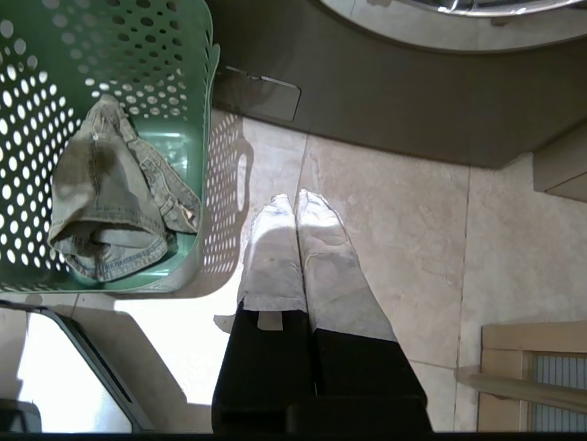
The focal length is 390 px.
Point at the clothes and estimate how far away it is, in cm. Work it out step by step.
Position in the image: (113, 201)
Edge pixels: (64, 149), (158, 262)
Size in the image = √((158 - 64)² + (262 - 149)²) = 147 px
Actual size ≈ 22.5 cm
Depth = focal length × actual size / size in the image = 390 × 22.5 / 147 = 59.7 cm
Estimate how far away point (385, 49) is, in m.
0.53
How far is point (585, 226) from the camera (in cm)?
75.6
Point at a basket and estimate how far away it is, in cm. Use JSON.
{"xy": [10, 201], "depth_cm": 49.4}
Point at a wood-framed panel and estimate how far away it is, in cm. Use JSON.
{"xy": [572, 368], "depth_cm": 49.7}
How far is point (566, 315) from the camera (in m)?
0.71
